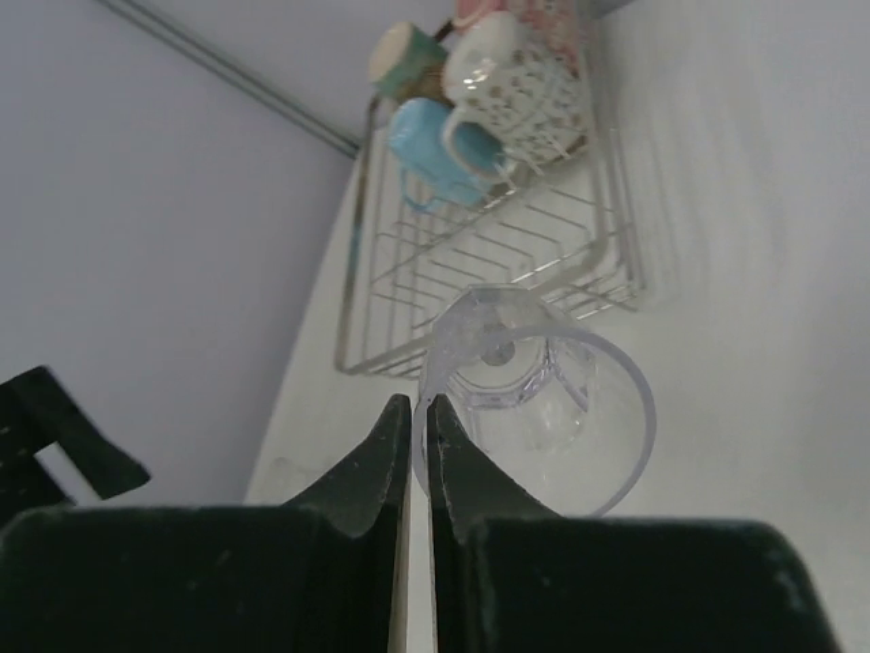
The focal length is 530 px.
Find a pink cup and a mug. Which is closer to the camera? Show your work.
Pink cup: pixel (548, 23), depth ≈ 50.2 cm
Mug: pixel (506, 82), depth ≈ 44.9 cm
Depths: 44.9 < 50.2
Answer: mug
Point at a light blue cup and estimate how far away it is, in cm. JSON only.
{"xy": [418, 121], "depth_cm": 53.2}
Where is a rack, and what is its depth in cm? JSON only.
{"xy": [553, 231], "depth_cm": 52.5}
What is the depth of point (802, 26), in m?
0.400
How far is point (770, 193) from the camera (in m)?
0.376
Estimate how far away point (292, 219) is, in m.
0.971
